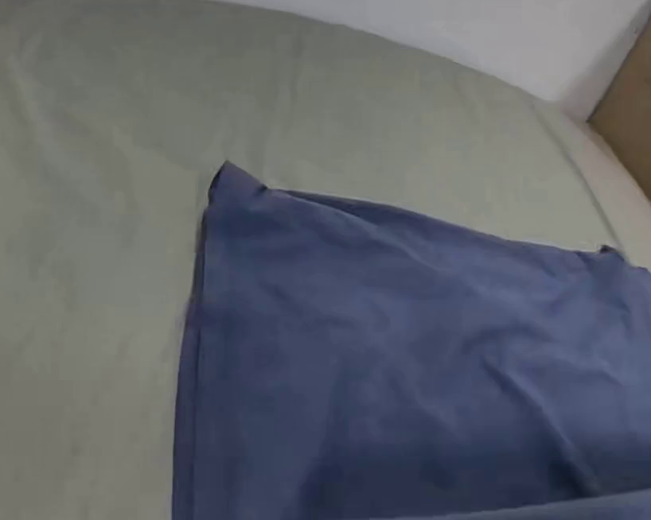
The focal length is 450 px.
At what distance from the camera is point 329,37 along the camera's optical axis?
2.474 ft

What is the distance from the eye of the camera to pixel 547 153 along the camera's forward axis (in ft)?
2.33

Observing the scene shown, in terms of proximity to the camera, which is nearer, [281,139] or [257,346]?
[257,346]

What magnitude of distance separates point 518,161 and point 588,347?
12.93 inches

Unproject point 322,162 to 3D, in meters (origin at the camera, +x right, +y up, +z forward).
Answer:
(-0.001, 0.093, 0.430)

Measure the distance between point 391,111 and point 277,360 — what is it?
424 millimetres

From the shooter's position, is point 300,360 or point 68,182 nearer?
point 300,360

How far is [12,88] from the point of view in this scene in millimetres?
401

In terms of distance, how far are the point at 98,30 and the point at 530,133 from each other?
706 millimetres

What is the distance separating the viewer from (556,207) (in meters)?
0.56

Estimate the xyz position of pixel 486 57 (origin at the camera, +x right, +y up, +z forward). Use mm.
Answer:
(368, 461, 938)

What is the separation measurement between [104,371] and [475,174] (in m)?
0.46

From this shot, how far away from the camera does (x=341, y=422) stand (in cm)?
24.4

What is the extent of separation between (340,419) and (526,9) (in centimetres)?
99.6

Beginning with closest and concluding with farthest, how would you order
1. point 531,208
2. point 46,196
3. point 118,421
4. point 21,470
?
point 21,470 < point 118,421 < point 46,196 < point 531,208

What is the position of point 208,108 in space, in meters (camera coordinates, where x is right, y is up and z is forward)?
(-0.114, 0.161, 0.449)

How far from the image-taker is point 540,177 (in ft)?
2.01

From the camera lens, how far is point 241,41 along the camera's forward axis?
623 mm

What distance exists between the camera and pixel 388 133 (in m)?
0.53

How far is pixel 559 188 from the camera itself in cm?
61.7

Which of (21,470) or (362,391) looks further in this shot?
(362,391)

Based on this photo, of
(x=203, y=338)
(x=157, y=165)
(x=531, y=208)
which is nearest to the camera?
(x=203, y=338)

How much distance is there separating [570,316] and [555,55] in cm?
82.9
